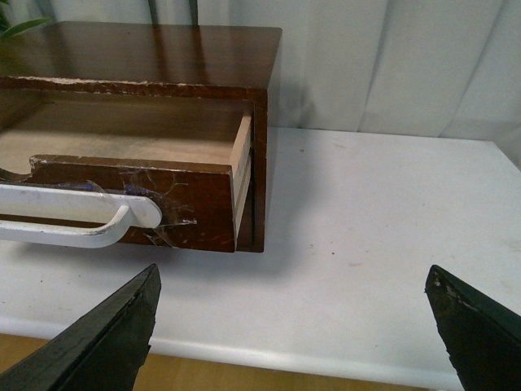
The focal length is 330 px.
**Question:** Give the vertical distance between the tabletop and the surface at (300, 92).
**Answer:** roughly 8.4 cm

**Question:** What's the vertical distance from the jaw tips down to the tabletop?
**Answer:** roughly 23.1 cm

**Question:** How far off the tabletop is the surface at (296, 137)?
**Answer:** roughly 0.0 cm

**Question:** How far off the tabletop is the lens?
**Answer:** roughly 31.2 cm

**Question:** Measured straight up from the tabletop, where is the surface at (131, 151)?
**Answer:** roughly 13.1 cm

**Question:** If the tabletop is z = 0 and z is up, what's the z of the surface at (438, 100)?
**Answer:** roughly 8.4 cm

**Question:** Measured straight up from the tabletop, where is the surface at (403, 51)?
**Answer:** roughly 16.7 cm

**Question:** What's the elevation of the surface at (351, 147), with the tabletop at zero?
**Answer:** roughly 0.0 cm

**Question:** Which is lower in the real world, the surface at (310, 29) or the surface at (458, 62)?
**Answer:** the surface at (458, 62)

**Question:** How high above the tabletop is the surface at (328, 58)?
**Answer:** roughly 15.2 cm

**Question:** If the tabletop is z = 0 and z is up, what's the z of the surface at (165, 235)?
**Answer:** roughly 13.3 cm

